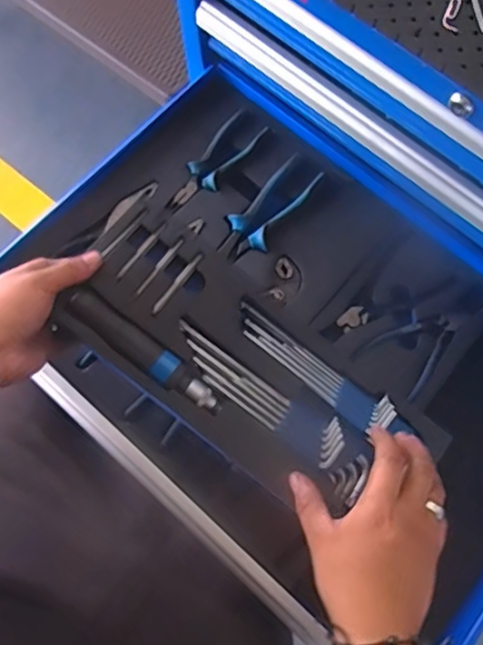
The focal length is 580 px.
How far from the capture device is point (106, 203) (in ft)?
2.16

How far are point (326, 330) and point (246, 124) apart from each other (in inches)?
10.45

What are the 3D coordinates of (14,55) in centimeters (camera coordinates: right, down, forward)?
(-62.4, -73.6, 156.7)

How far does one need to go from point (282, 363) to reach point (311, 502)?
0.441 ft

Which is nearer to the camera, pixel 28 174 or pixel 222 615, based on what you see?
pixel 222 615

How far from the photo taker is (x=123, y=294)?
52.6 cm

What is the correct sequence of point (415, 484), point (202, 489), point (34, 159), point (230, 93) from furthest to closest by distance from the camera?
1. point (34, 159)
2. point (230, 93)
3. point (202, 489)
4. point (415, 484)

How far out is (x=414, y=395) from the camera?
595 mm

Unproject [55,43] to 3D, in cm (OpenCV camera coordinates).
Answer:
(-51.3, -77.2, 156.2)

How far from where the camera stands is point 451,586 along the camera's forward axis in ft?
1.97

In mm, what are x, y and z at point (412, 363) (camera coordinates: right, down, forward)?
(181, 43, 607)

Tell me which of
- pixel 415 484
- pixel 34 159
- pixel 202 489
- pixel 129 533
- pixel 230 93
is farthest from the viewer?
pixel 34 159

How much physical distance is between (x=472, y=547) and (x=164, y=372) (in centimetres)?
37.1

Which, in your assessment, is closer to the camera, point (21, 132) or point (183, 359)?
point (183, 359)

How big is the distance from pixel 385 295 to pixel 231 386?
0.21 m

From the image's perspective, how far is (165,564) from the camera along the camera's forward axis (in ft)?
1.66

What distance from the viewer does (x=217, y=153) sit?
0.67 metres

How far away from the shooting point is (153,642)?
45.6 cm

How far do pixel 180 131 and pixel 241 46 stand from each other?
12.1 centimetres

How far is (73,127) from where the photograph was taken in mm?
1513

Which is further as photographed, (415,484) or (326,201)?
(326,201)

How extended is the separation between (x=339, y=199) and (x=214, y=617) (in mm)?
430

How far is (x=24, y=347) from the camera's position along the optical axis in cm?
48.5
